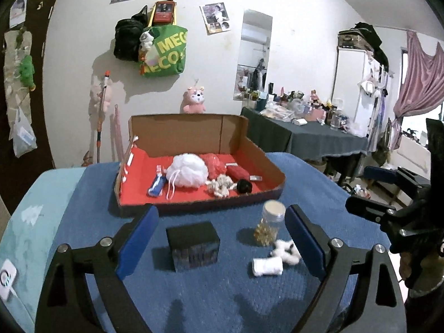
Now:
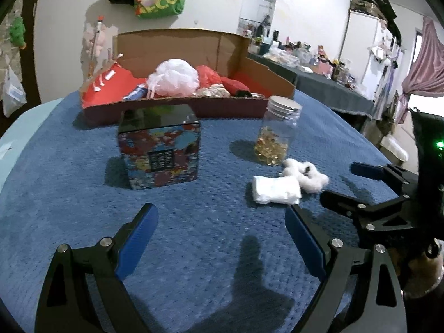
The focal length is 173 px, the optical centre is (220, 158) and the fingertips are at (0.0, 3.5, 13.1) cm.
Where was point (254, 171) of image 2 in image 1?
[253, 252]
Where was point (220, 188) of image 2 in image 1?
[231, 267]
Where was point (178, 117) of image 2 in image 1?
[205, 235]
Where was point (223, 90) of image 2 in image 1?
[228, 180]
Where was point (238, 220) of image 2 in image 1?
[243, 287]
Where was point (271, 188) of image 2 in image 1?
[263, 267]
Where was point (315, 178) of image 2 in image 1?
[295, 253]
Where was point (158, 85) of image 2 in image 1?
[177, 180]
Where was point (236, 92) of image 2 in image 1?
[239, 181]
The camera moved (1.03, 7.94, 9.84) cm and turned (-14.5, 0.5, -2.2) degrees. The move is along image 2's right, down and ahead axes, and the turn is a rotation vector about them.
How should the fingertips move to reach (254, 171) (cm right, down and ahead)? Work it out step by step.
Same point in image 1: (253, 252)
Lens distortion: too large to triangulate
Depth by eye ≈ 19.7 cm
Right of the camera = (x − centre x) × depth / focal length = (254 − 220) × 19.7 / 173 = 3.9 cm
Down from the camera = (y − centre y) × depth / focal length = (171 − 158) × 19.7 / 173 = 1.5 cm
Offset = (right, down, depth) − fingertips = (3.9, 1.5, 19.7) − (0.0, 3.5, 13.1) = (3.9, -2.0, 6.6) cm
Between the fingers? no
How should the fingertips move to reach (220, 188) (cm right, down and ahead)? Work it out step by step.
Same point in image 1: (231, 267)
Lens distortion: too large to triangulate
Depth by eye ≈ 17.1 cm
Right of the camera = (x − centre x) × depth / focal length = (220 − 220) × 17.1 / 173 = 0.0 cm
Down from the camera = (y − centre y) × depth / focal length = (188 − 158) × 17.1 / 173 = 3.0 cm
Offset = (right, down, depth) − fingertips = (0.0, 3.0, 17.1) − (0.0, 3.5, 13.1) = (0.0, -0.5, 4.0) cm
Between the fingers? no
